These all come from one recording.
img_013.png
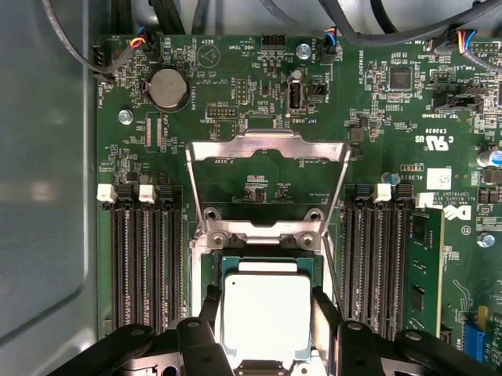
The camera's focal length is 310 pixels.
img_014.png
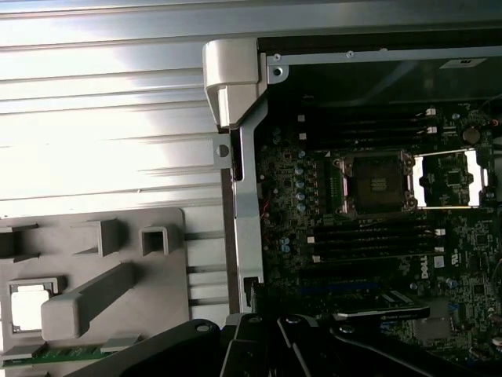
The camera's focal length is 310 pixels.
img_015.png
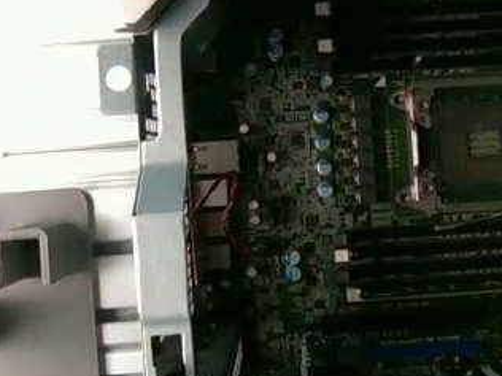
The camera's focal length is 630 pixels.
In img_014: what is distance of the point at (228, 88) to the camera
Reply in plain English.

Estimated at 0.208 metres.

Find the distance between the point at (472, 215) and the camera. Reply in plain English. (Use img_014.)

It's 0.363 metres away.

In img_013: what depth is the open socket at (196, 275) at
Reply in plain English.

0.170 metres.

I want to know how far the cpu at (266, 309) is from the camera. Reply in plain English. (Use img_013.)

Estimated at 0.151 metres.

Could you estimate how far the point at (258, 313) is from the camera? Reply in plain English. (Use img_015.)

The depth is 0.360 metres.

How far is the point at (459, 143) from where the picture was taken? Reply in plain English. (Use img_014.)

Roughly 0.364 metres from the viewpoint.

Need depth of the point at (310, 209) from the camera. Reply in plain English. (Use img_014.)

0.357 metres.

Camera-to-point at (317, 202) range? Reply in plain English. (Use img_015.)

Around 0.355 metres.

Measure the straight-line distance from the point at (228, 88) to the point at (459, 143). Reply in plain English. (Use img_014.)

Roughly 0.306 metres in a straight line.

